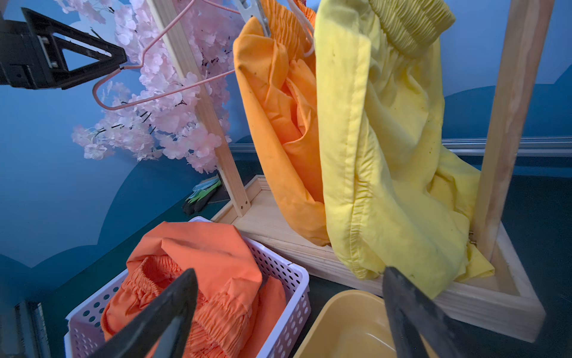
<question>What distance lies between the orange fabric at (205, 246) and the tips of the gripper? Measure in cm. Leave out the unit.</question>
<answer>28.5</answer>
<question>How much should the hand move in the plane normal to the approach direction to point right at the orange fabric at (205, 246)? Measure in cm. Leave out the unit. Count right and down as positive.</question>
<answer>(-13.7, 17.1)</answer>
